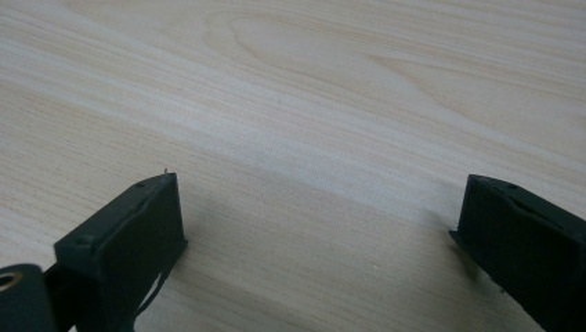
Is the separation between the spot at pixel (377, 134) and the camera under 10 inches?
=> yes
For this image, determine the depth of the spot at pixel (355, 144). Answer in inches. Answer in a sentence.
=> The spot at pixel (355, 144) has a depth from the camera of 4.5 inches.
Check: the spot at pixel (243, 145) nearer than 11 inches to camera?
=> yes
